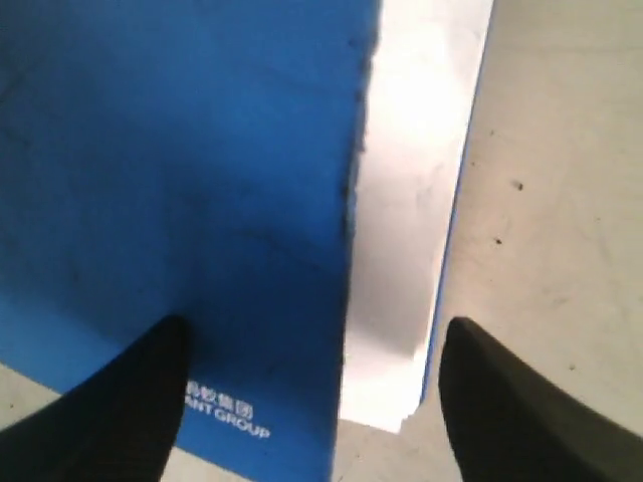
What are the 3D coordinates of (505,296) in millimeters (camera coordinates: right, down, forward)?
(51, 21, 136)

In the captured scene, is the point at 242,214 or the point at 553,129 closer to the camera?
the point at 242,214

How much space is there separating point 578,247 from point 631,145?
2.7 centimetres

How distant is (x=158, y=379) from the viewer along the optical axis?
0.092m

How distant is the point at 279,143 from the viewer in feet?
0.334

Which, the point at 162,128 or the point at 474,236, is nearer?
the point at 162,128

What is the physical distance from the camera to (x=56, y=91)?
4.52 inches

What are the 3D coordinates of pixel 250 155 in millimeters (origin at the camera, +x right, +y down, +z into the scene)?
(-15, -14, 104)

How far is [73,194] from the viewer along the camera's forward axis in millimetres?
122

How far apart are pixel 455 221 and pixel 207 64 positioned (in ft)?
0.269

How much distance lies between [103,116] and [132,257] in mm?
34

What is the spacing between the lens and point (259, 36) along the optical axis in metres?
0.097

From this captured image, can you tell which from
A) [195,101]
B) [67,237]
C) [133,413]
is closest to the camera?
[133,413]

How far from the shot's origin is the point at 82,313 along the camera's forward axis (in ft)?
0.435

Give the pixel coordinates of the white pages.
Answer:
(412, 200)

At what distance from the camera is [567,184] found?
12.9cm

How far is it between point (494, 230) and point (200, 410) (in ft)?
0.293

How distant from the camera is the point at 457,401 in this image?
95 millimetres

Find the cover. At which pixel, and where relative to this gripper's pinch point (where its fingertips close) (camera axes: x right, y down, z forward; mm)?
[182,180], offset (-30, -41, -9)
